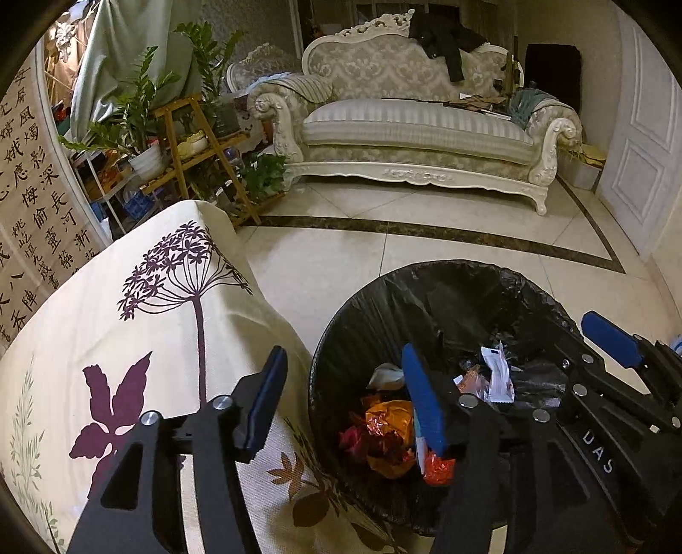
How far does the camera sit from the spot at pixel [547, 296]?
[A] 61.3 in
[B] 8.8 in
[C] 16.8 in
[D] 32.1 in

B

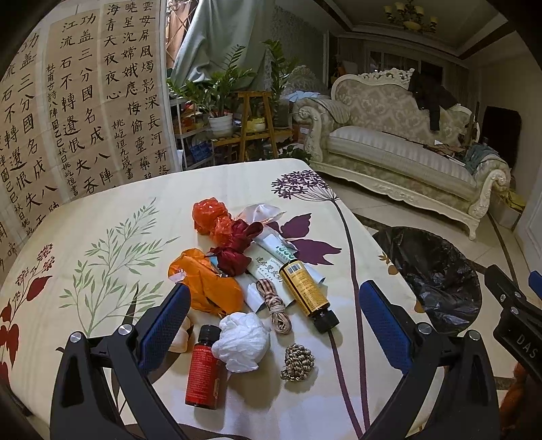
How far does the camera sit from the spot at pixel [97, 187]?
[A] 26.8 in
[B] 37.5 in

A

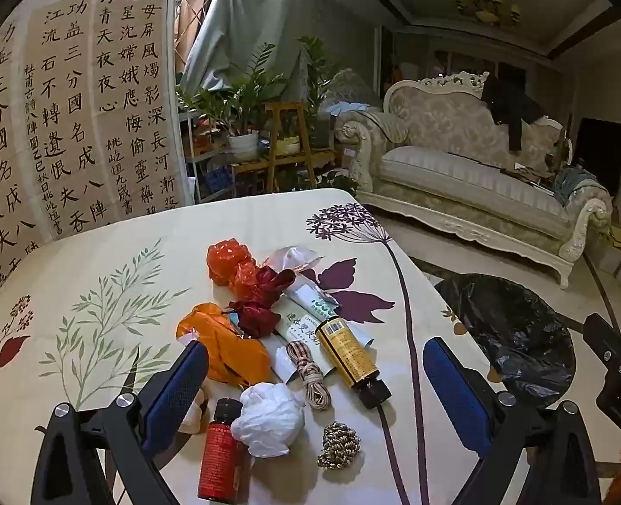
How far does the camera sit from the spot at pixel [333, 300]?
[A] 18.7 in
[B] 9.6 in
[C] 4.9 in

B

